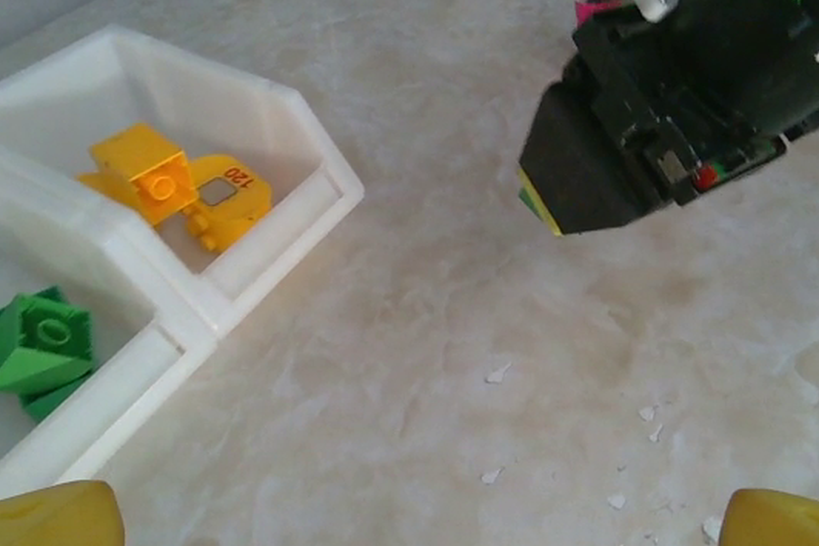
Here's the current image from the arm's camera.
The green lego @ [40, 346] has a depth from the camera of two hundred fifty-five millimetres.
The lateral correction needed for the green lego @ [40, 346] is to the left.
